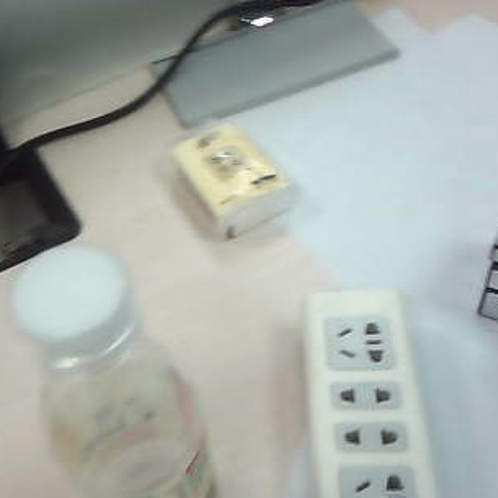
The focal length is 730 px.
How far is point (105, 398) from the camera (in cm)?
25.2
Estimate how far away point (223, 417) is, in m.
0.416
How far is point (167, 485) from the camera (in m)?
0.289
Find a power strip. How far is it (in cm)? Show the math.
Position in the image: (374, 463)
Endpoints: (316, 487), (434, 477)
Size in pixels = sqrt((434 - 316)^2 + (487 - 477)^2) = 118 px
True size ≈ 5.4 cm
Distance from the camera = focal length * true size / size in pixels = 730 * 5.4 / 118 = 33.4 cm
